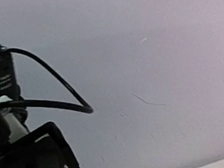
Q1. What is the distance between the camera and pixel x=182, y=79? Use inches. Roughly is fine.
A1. 33 inches

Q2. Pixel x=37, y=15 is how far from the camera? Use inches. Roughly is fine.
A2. 26 inches

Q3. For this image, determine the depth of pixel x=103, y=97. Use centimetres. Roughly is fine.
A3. 77 centimetres

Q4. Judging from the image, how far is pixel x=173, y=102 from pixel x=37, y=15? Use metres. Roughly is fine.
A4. 0.49 metres

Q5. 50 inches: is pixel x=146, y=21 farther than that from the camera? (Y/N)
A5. N

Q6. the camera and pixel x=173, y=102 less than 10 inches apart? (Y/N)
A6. N

